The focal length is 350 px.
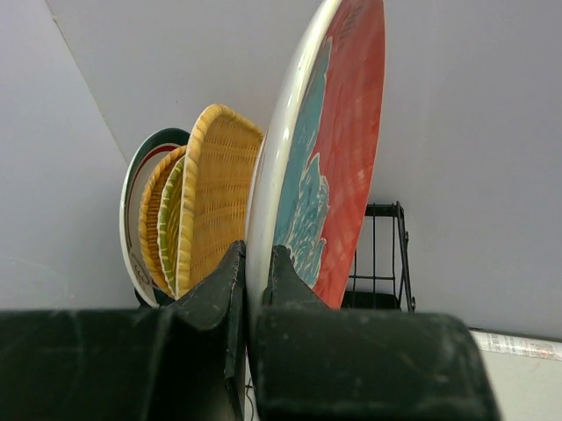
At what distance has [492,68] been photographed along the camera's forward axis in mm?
304

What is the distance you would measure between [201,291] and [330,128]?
4.57 inches

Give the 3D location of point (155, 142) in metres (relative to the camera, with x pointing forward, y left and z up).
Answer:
(0.336, 0.116, 0.070)

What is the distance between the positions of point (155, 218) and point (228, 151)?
0.317 feet

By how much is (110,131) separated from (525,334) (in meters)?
0.659

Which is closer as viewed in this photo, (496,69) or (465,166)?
(496,69)

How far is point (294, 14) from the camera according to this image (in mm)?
320

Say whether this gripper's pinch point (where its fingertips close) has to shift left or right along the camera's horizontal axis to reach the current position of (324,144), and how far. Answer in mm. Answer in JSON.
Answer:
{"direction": "right", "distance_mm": 31}

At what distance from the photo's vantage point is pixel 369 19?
6.49 inches

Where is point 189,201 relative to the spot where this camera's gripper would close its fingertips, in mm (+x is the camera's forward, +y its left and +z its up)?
(127, 63, 27)

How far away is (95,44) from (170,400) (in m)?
0.434

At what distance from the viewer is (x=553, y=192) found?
0.360 m

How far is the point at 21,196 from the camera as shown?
34.4cm

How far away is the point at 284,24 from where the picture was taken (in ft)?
1.073

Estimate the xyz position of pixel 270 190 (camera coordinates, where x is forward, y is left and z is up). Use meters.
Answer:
(0.099, 0.001, 0.007)

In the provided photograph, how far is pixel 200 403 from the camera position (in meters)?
0.059

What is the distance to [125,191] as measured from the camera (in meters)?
0.293

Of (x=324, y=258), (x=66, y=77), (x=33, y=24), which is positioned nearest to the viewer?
(x=324, y=258)

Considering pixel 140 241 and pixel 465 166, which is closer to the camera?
pixel 140 241

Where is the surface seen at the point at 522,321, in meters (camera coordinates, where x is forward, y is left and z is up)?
(0.495, -0.361, -0.157)

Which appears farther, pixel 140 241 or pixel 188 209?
pixel 140 241

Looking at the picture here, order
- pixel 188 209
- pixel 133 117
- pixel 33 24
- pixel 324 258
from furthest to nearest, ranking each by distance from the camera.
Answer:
pixel 133 117, pixel 33 24, pixel 188 209, pixel 324 258

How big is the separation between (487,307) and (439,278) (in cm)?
8.9

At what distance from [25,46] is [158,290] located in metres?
0.278

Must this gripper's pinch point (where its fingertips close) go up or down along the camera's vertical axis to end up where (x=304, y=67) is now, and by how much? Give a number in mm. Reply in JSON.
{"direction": "up", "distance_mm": 60}

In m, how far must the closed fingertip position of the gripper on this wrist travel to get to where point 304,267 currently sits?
0.051

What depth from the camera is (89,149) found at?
41.8 cm
